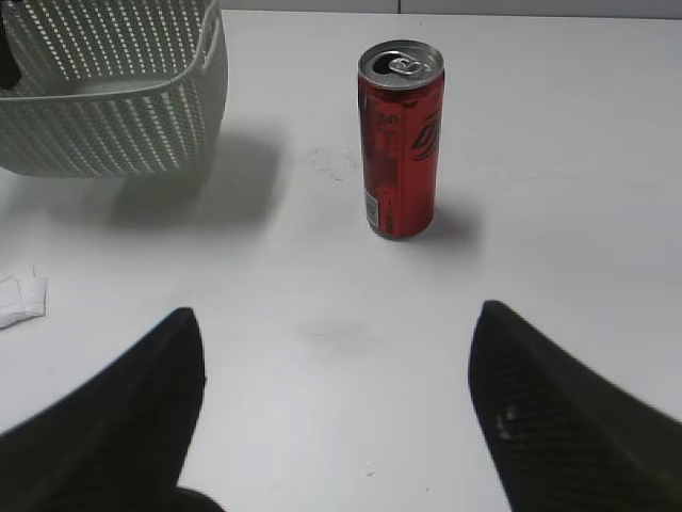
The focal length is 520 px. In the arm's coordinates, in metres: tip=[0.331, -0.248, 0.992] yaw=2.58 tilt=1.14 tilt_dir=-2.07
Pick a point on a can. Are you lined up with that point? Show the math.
Can: pixel (401, 74)
Going straight down, the gripper lands: below the picture
Error right in the picture ≈ 0.032 m
Error up in the picture ≈ 0.212 m
Picture right, in the arm's axes = (cos(yaw), sin(yaw)) = (cos(2.58), sin(2.58)) = (-0.846, 0.533)
Picture up, in the arm's axes = (-sin(yaw), cos(yaw)) = (-0.533, -0.846)
Move = error right × picture right + error up × picture up = 0.032 × (-0.846, 0.533) + 0.212 × (-0.533, -0.846) = (-0.140, -0.162) m
Goal = tip + move = (0.331, -0.248) + (-0.140, -0.162) = (0.191, -0.410) m
Distance to move = √((-0.140)² + (-0.162)²) = 0.214 m
Lined up (within 0.02 m)? 0.214 ≥ 0.02, so no
